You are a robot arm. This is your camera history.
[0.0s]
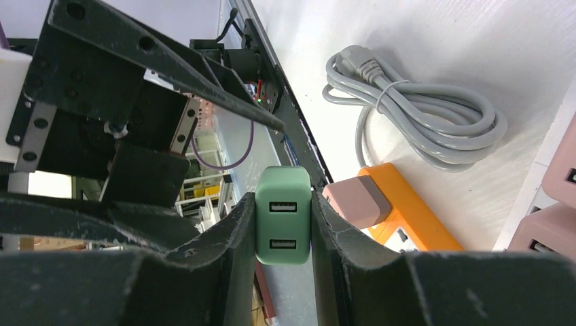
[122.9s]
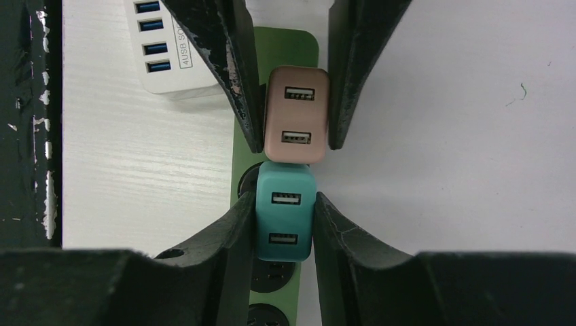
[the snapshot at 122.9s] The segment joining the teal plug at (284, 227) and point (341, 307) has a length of 56 millimeters.
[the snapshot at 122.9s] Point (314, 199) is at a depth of 126 millimeters.
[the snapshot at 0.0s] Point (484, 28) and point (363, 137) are 148 millimeters apart.
